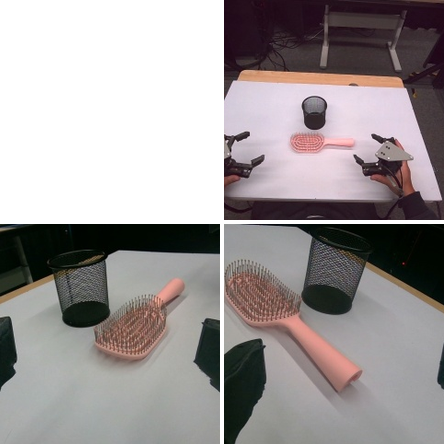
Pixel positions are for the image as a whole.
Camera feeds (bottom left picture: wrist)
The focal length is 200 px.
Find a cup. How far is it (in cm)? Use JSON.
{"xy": [81, 286], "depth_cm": 28.2}
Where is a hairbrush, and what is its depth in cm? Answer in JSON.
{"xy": [133, 324], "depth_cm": 27.3}
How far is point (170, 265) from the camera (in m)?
0.511
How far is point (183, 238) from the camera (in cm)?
109.8
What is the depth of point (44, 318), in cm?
36.1
